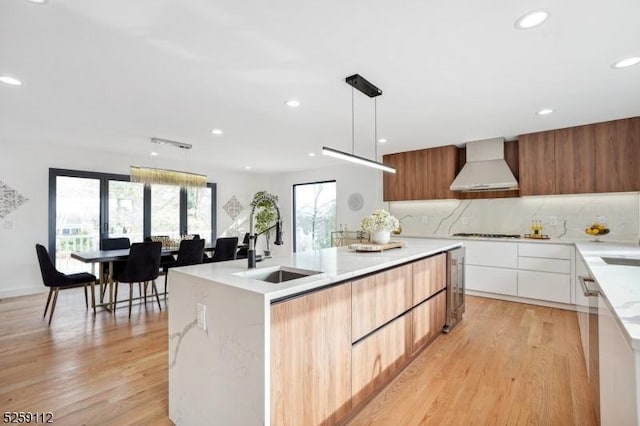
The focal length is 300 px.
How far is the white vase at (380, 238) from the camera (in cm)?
299.2
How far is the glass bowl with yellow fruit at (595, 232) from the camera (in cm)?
384.8
